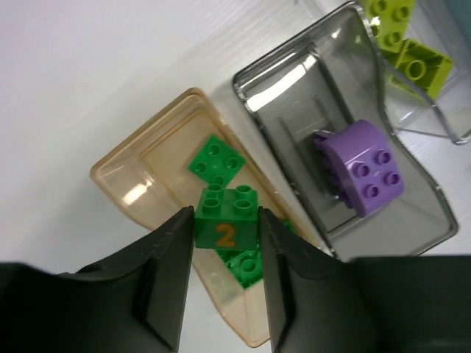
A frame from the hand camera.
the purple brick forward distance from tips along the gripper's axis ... 4 cm
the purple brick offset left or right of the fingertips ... 9 cm right
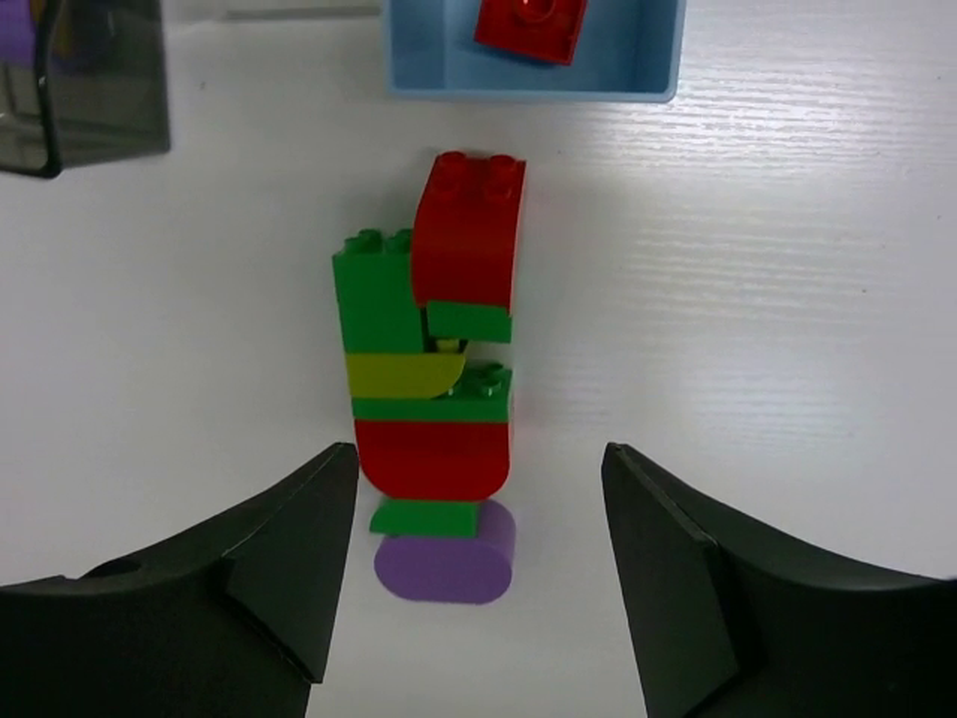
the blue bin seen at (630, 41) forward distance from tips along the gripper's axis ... 13 cm
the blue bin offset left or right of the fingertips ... 5 cm right
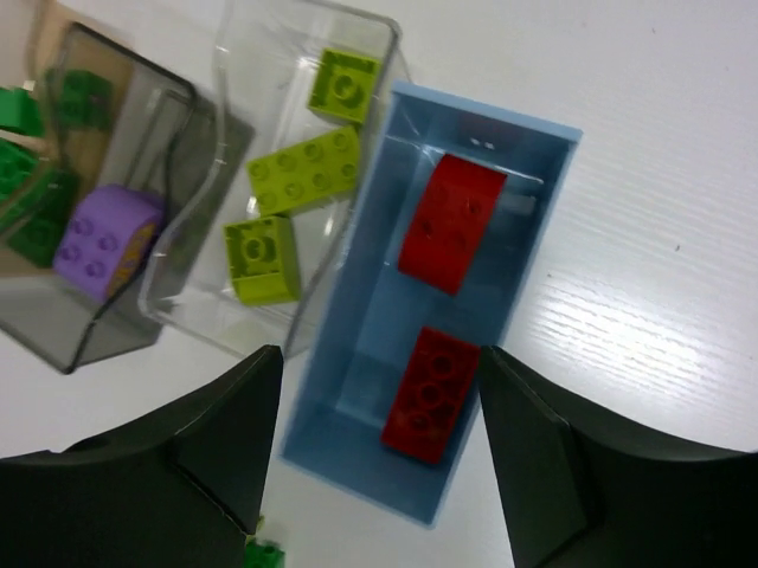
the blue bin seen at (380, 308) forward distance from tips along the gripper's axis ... 8 cm
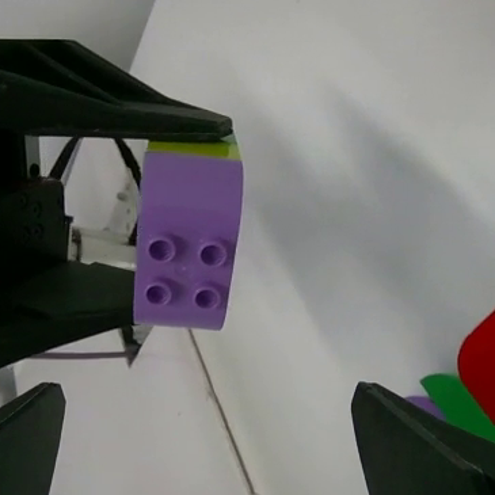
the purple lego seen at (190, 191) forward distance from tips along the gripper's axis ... 6 cm
